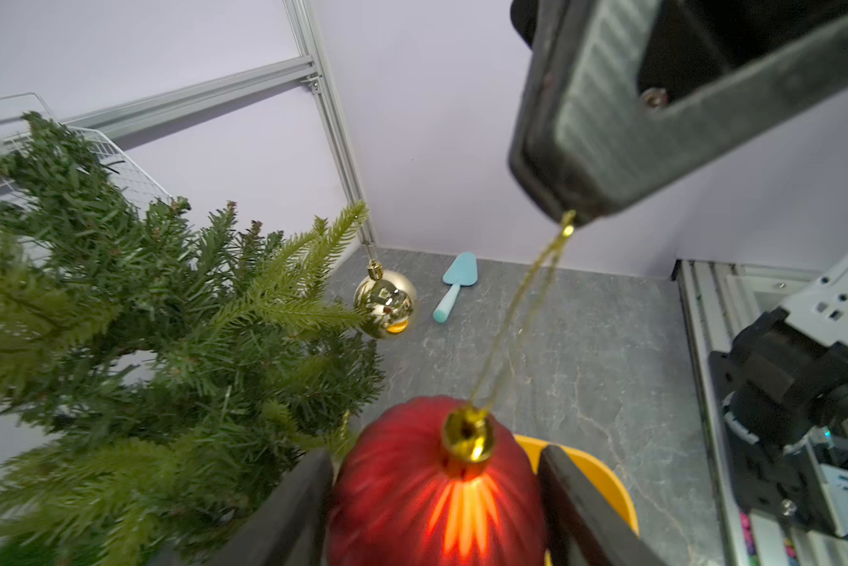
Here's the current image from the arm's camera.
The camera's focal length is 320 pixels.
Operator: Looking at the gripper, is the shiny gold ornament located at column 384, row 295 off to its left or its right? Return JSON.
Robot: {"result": "left"}
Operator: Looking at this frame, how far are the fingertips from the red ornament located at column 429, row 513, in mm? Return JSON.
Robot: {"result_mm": 22}
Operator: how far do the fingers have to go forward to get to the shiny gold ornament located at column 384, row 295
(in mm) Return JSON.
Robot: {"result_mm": 178}
